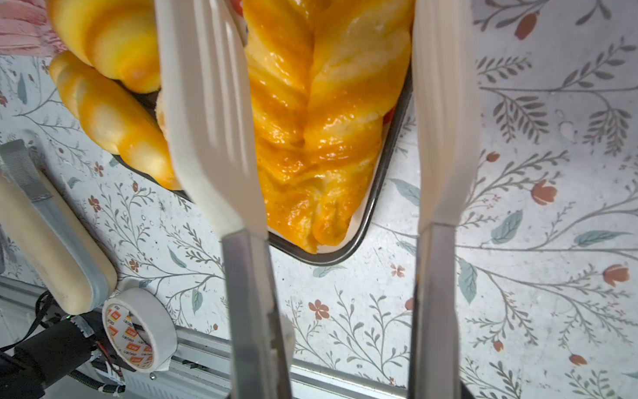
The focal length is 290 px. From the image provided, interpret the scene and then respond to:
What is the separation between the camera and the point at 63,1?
0.637 feet

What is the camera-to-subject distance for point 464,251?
17.5 cm

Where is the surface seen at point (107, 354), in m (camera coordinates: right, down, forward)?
(-0.281, 0.196, 0.423)

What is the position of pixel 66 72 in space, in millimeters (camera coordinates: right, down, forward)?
(-176, -84, 229)

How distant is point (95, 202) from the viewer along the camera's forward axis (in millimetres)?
357

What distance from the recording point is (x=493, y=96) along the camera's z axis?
148 millimetres

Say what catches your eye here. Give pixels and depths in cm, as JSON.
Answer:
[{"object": "long braided loaf", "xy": [321, 103], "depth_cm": 15.3}]

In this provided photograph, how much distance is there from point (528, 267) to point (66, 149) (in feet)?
1.482

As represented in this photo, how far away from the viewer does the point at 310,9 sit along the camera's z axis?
0.151 metres

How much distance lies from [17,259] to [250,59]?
0.566m

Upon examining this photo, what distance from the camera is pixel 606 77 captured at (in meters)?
0.123

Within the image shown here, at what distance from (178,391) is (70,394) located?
35.3 cm

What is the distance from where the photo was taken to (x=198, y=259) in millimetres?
301

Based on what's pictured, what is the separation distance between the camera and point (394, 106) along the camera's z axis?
0.162m

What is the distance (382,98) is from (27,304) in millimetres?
683

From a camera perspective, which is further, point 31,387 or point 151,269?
point 31,387

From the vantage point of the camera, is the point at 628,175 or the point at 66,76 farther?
the point at 66,76

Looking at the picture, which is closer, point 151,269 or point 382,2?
point 382,2
